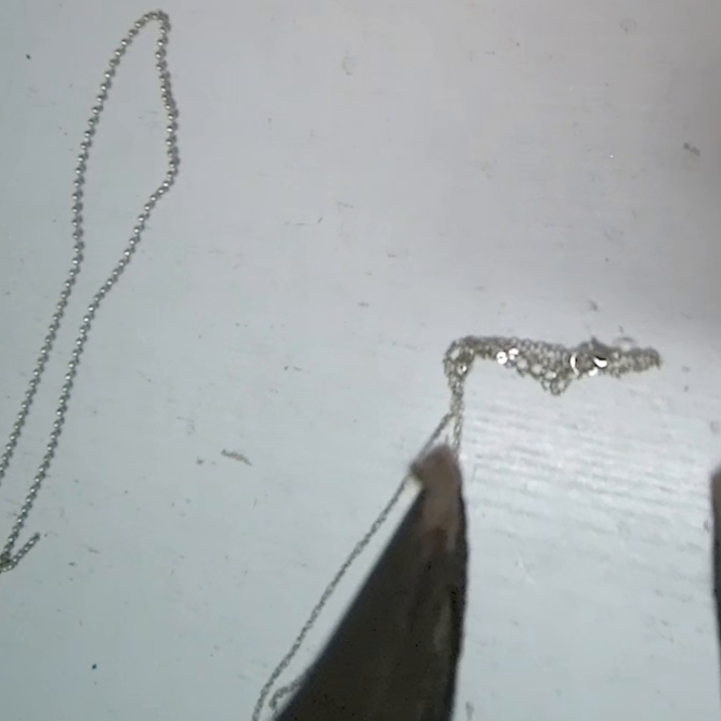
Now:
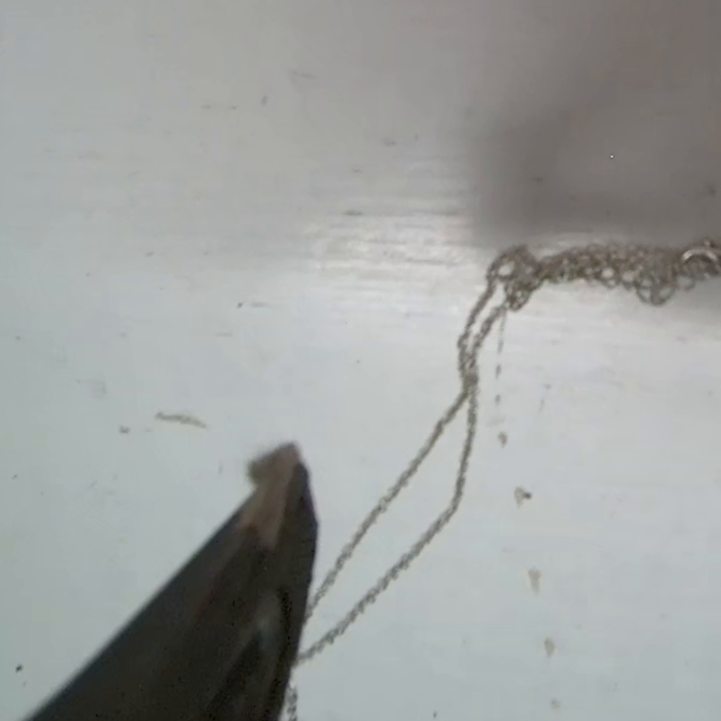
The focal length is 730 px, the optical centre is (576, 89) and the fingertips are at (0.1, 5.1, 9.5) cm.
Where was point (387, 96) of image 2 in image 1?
[392, 222]
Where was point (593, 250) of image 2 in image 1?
[514, 344]
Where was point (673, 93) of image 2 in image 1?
[569, 231]
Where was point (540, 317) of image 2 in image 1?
[476, 396]
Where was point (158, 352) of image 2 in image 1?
[231, 400]
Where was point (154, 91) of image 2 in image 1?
[259, 210]
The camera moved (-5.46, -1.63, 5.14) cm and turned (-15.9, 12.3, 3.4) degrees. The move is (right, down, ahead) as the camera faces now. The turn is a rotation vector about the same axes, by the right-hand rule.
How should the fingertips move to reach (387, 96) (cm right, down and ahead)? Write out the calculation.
In image 1: (392, 222)
Lens distortion: small
With the camera's turn undone = (392, 222) rotated by (15.9, -12.3, -3.4) degrees = (219, 36)
Shift in x = 219 − 387 = -168 px
Pixels from centre = 219 − 576 = -357 px
Depth = (focal length × move right − pixels from centre × move ahead) / shift = (730 × (-5.46) − (-357) × 5.14) / (-168) = (-3985.8 − (-1834.98)) / (-168) = -2150.82 / (-168) = 12.8 cm
Right of the camera = (x − centre x) × depth / focal length = (387 − 576) × 12.8 / 730 = -3.3 cm
Down from the camera = (y − centre y) × depth / focal length = (96 − 89) × 12.8 / 730 = 0.1 cm
Offset = (right, down, depth) − fingertips = (-3.3, 0.1, 12.8) − (0.1, 5.1, 9.5) = (-3.4, -5.0, 3.3) cm
Is that point where the fingertips would close? no
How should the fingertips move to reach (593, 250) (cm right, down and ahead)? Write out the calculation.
In image 1: (514, 344)
Lens distortion: small
With the camera's turn undone = (514, 344) rotated by (15.9, -12.3, -3.4) degrees = (367, 144)
Shift in x = 367 − 593 = -226 px
Pixels from centre = 367 − 576 = -209 px
Depth = (focal length × move right − pixels from centre × move ahead) / shift = (730 × (-5.46) − (-209) × 5.14) / (-226) = (-3985.8 − (-1074.26)) / (-226) = -2911.54 / (-226) = 12.9 cm
Right of the camera ≈ 0.3 cm
Down from the camera ≈ 2.6 cm
Offset = (right, down, depth) − fingertips = (0.3, 2.6, 12.9) − (0.1, 5.1, 9.5) = (0.2, -2.5, 3.4) cm
Is that point where the fingertips would close? no
